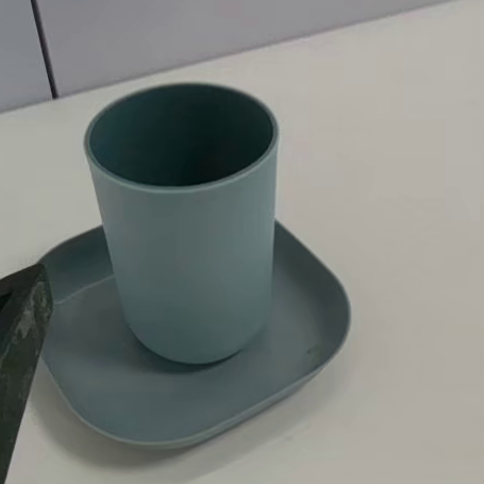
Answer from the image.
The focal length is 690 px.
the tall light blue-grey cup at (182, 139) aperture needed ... 0.065 meters
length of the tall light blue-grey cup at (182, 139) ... 0.117 meters
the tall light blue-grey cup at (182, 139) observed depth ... 0.296 meters
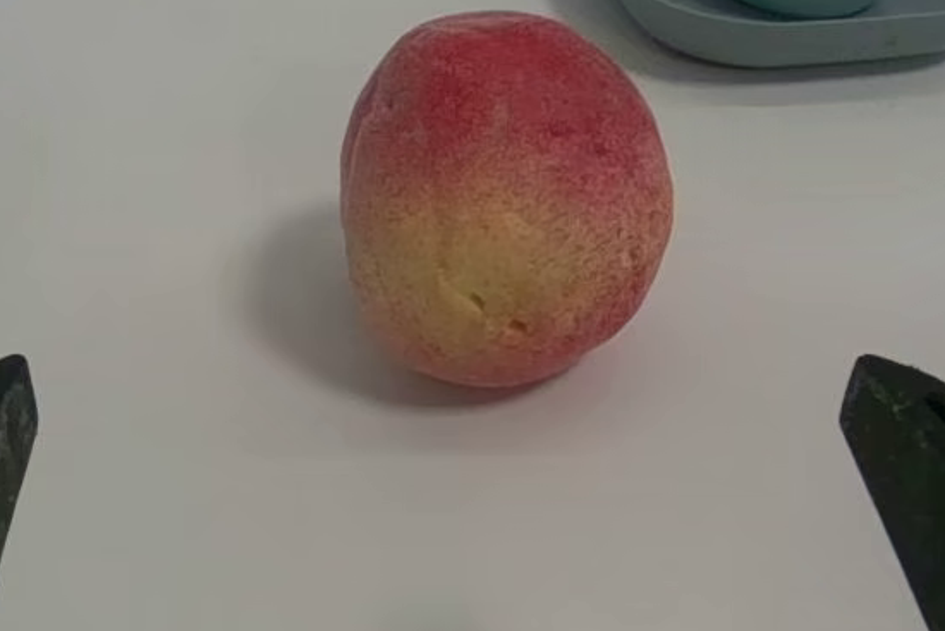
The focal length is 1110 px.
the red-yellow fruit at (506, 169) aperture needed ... 0.067 meters
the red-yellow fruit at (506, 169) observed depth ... 0.207 meters
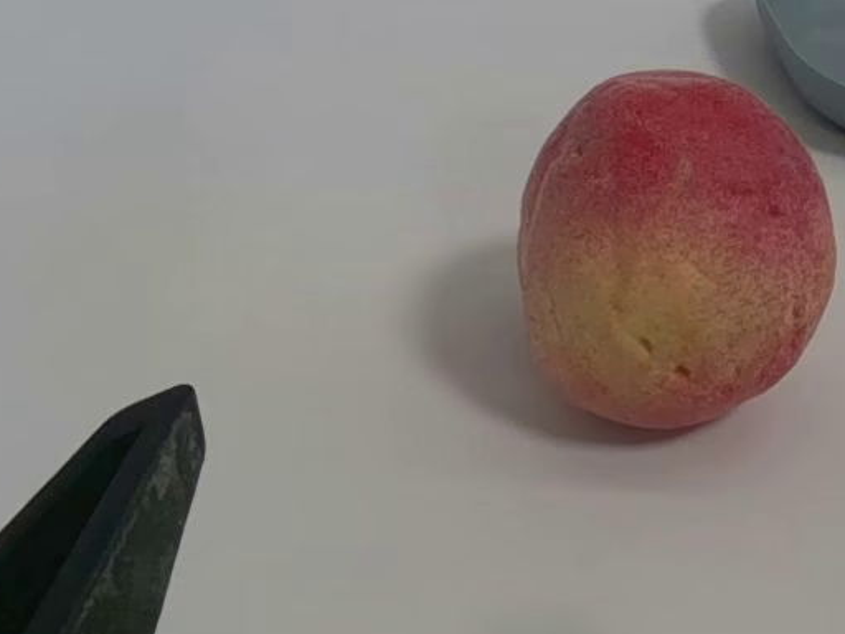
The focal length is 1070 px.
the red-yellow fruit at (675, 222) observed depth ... 0.208 meters
